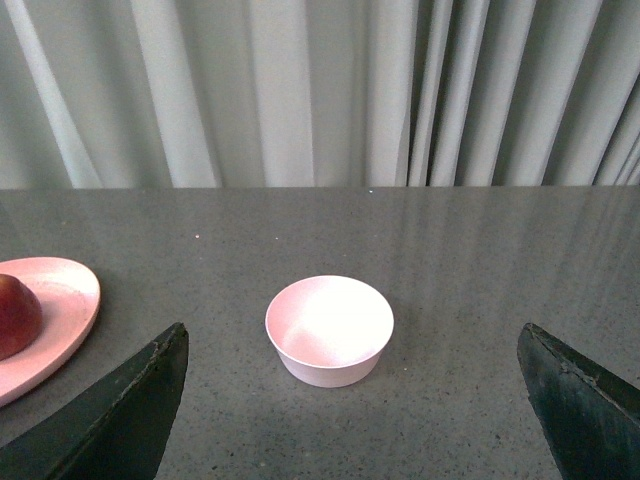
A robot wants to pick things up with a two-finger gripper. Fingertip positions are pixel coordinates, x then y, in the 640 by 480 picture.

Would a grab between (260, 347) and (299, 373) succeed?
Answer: No

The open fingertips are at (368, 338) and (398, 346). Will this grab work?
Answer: Yes

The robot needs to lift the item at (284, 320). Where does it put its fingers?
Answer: [[365, 337], [401, 337]]

